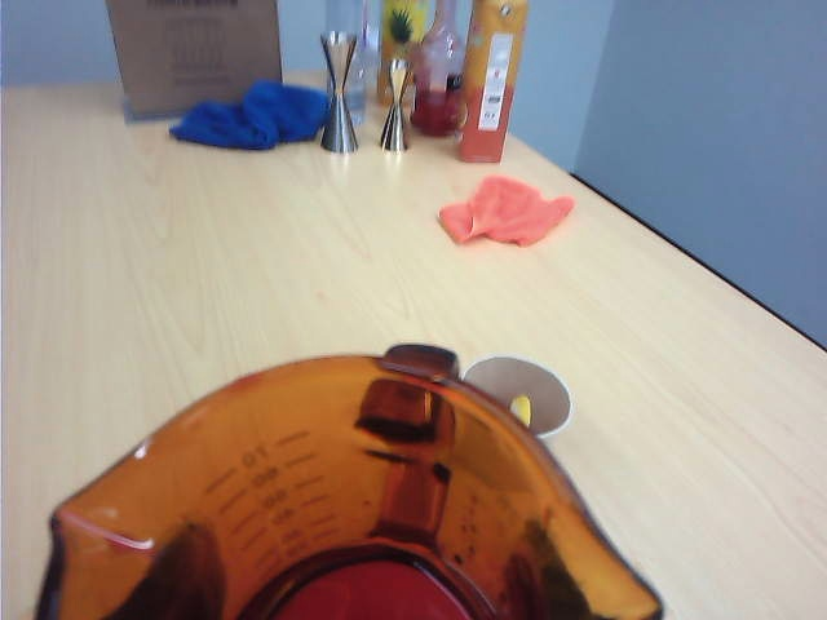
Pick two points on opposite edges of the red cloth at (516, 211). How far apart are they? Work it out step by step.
Real span: about 16.1 cm
Edges: (444, 207), (566, 214)
Apparent span = sqrt((566 - 444)^2 + (214 - 207)^2) = 122 px
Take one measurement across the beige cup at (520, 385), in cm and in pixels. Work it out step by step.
Real span: about 7.1 cm
Edges: (485, 358), (568, 422)
Apparent span = sqrt((568 - 485)^2 + (422 - 358)^2) = 105 px
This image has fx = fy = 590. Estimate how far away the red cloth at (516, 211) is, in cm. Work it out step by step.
Distance = focal length * real span / apparent span = 590 * 16.1 / 122 = 77.9 cm
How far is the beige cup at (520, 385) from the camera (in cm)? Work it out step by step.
Distance = focal length * real span / apparent span = 590 * 7.1 / 105 = 39.9 cm
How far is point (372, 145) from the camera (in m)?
0.949
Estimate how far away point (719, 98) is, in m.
1.838
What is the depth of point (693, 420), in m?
0.508
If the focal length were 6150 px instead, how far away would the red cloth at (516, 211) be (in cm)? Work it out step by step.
Distance = focal length * real span / apparent span = 6150 * 16.1 / 122 = 811.6 cm
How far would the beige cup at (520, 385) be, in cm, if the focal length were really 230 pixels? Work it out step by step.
Distance = focal length * real span / apparent span = 230 * 7.1 / 105 = 15.6 cm
